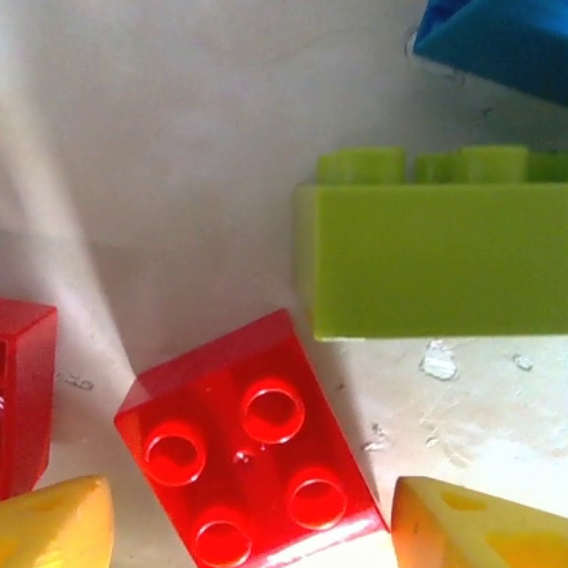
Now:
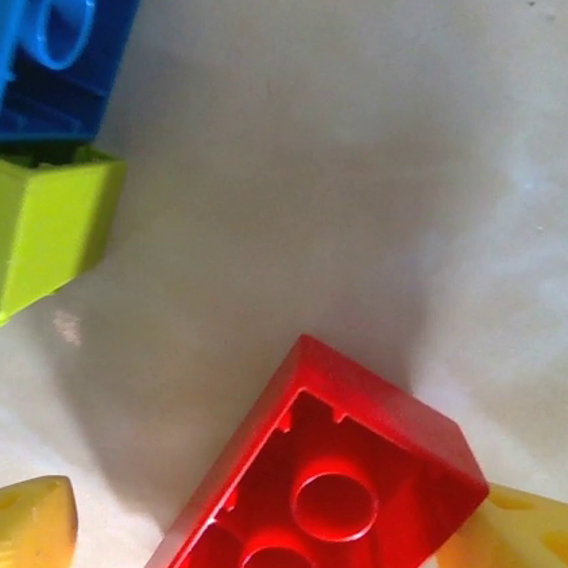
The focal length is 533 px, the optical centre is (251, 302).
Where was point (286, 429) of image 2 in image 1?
moved
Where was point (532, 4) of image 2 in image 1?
out of view
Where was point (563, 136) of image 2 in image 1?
out of view
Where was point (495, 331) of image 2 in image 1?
out of view
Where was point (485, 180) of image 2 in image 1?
out of view
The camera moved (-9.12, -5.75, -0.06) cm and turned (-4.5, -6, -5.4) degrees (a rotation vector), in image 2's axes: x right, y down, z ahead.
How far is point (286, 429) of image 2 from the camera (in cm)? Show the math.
Same point in image 1: it moved, so can't triangulate
Estimated depth: about 7.3 cm
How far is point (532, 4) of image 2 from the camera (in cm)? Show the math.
Same point in image 1: out of view, so can't triangulate
Estimated depth: about 7.6 cm
